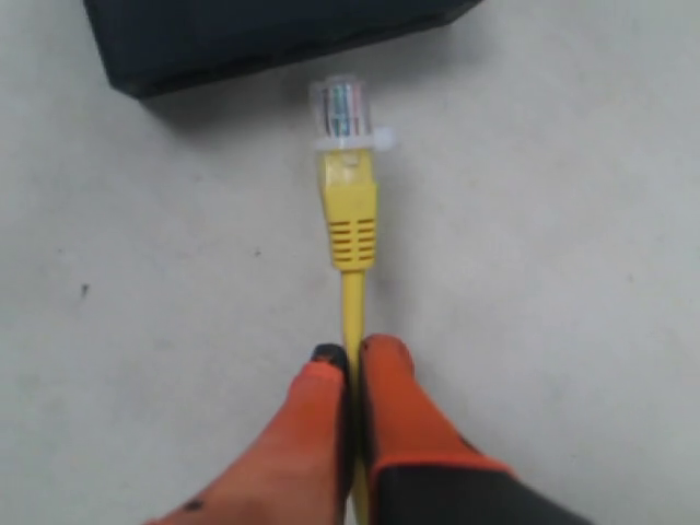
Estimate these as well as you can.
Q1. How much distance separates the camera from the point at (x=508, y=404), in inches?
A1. Roughly 6.0 inches

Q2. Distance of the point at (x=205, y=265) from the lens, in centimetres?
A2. Roughly 13.6 centimetres

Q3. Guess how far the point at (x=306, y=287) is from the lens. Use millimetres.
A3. Roughly 140 millimetres

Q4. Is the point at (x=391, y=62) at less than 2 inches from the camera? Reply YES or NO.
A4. NO

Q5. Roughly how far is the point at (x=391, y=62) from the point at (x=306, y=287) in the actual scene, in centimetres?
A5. Roughly 6.1 centimetres

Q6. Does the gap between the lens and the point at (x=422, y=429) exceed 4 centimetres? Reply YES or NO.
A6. YES

